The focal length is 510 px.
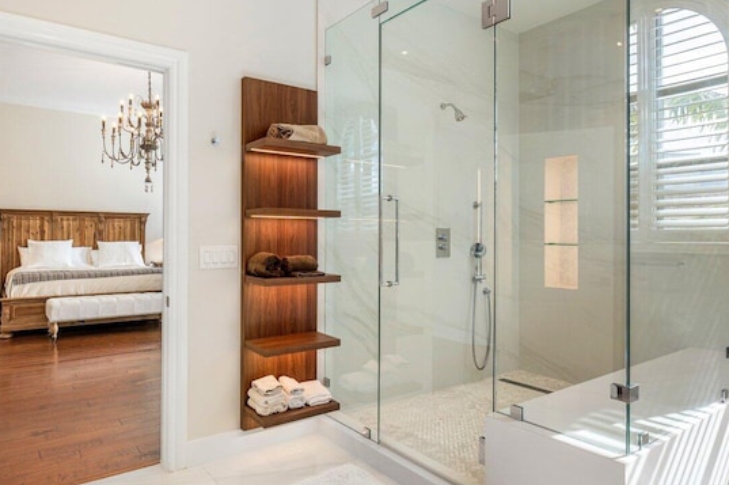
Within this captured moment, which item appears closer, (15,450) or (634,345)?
(634,345)

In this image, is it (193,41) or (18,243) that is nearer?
(193,41)

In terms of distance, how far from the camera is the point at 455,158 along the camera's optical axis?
2.98 metres

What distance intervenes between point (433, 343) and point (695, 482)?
1.40m

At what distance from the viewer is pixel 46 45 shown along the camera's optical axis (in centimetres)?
237

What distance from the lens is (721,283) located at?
2.47 meters

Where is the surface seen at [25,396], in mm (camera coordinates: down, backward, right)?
(1189, -3913, -2629)

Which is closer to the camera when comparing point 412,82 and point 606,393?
point 606,393

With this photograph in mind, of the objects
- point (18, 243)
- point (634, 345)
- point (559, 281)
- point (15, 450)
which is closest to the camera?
point (634, 345)

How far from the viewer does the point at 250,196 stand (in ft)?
9.48

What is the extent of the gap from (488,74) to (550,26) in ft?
1.16

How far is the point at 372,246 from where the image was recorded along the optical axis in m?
3.02

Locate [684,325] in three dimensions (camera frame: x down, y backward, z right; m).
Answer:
(0.37, -2.25, 1.43)

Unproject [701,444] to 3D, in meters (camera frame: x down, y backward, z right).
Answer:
(0.82, -2.03, 1.36)

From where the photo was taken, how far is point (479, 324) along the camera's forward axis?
2.76 m

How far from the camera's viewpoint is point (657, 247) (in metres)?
2.12

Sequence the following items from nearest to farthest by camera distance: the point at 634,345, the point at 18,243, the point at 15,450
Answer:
the point at 634,345, the point at 15,450, the point at 18,243

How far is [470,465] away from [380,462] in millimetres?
500

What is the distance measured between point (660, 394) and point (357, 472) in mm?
1500

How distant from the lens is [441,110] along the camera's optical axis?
3000 mm

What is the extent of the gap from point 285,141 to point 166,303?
3.56 ft

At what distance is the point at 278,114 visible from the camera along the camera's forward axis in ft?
9.92

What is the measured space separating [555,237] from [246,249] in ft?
5.42
